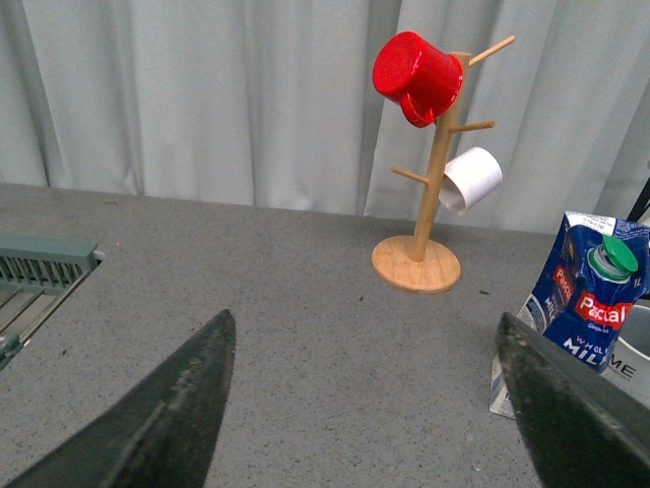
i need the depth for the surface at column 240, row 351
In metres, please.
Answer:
Close to 0.451 metres.
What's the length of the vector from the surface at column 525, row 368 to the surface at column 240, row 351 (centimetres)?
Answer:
approx 40.0 centimetres
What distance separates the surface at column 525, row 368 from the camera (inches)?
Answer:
I'd say 3.4 inches.
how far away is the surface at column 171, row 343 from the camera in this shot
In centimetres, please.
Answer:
Around 45.5 centimetres.
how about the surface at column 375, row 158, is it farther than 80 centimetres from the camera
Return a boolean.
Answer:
False
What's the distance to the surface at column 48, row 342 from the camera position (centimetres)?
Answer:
Looks like 44.8 centimetres.
